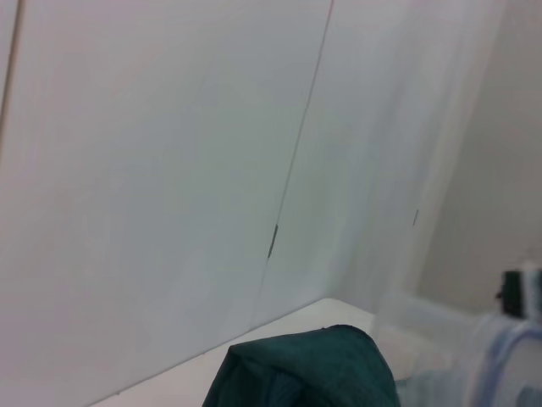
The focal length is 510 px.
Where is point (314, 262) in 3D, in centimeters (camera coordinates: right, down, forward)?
(7.3, 8.5, 77.1)

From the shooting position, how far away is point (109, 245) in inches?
15.49

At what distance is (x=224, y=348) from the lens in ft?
1.960

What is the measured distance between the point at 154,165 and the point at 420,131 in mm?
769

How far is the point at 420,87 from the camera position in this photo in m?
0.962

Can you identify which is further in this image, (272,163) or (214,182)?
(272,163)

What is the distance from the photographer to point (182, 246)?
47.3 cm

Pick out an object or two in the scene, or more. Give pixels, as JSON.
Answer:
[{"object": "bag", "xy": [305, 373]}, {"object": "lunch box", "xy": [495, 357]}]

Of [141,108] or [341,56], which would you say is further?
[341,56]

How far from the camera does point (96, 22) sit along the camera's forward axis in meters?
0.326

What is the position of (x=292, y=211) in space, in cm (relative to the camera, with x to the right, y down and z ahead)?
(3.4, 0.7, 65.0)

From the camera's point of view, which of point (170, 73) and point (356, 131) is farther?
point (356, 131)

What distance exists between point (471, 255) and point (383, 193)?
69.3 cm

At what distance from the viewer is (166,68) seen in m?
0.388

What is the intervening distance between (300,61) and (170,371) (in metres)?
0.350

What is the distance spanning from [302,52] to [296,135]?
95 mm

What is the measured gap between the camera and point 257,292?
63.9 cm

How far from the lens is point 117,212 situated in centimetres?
38.9
